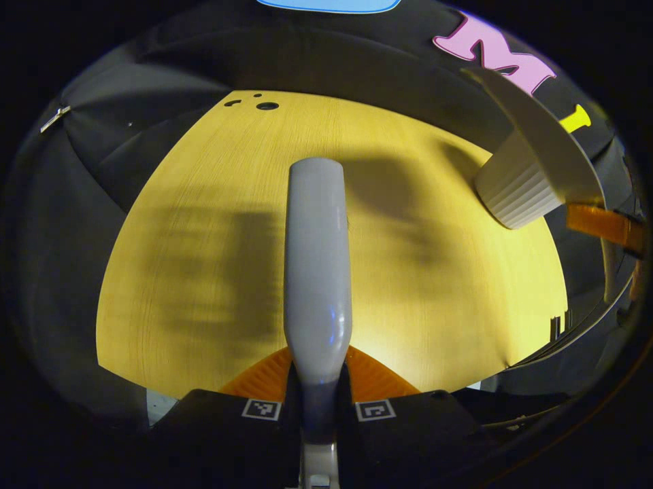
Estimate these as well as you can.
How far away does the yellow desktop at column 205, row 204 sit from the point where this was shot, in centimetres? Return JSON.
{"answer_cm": 26.1}
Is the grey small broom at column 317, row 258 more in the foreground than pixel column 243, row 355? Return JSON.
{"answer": true}
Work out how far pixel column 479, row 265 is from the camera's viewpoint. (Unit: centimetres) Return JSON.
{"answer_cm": 30.8}
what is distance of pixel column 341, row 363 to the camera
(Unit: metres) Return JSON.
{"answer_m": 0.097}
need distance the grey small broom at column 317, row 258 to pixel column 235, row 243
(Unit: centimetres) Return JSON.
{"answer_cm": 17.2}
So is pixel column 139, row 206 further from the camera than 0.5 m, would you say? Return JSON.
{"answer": false}
